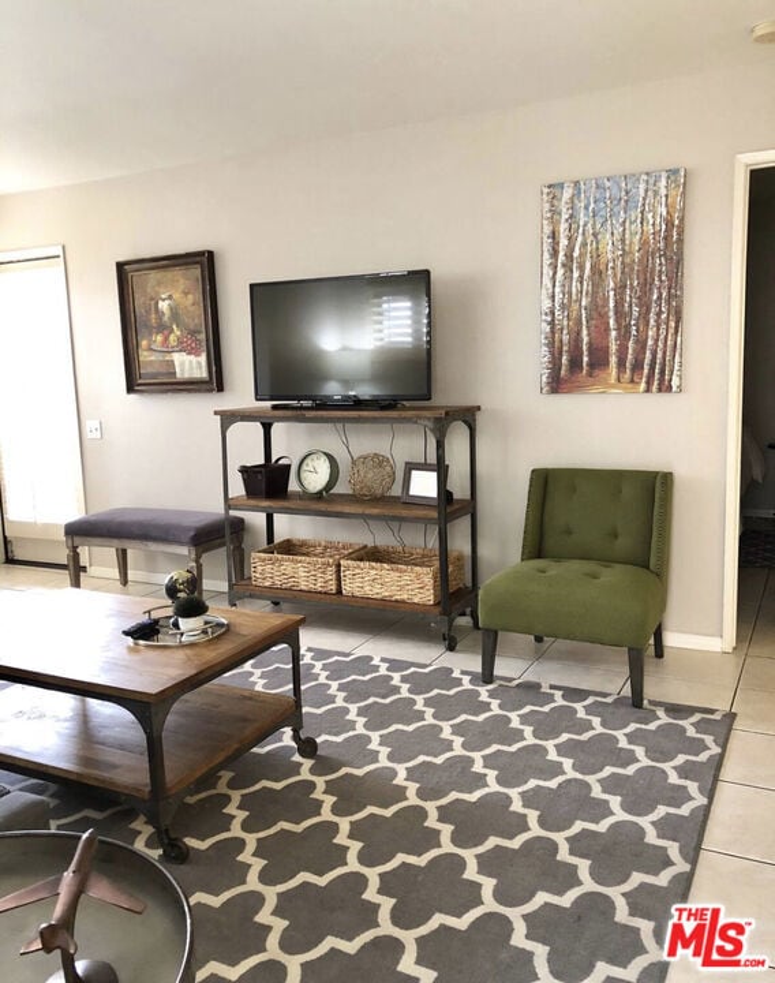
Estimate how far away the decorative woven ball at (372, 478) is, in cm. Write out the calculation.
Opposite edges: (348, 475), (395, 475)
True size: about 23.9 cm
Apparent size = 395 - 348 = 47 px
Focal length: about 820 px
Depth = focal length * true size / apparent size = 820 * 23.9 / 47 = 417.0 cm
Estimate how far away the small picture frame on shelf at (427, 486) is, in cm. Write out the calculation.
Opposite edges: (401, 493), (452, 493)
True size: about 24.8 cm
Apparent size = 452 - 401 = 51 px
Depth = focal length * true size / apparent size = 820 * 24.8 / 51 = 398.7 cm
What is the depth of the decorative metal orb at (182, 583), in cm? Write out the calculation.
Opposite edges: (163, 585), (197, 585)
True size: about 11.2 cm
Apparent size = 197 - 163 = 34 px
Depth = focal length * true size / apparent size = 820 * 11.2 / 34 = 270.1 cm
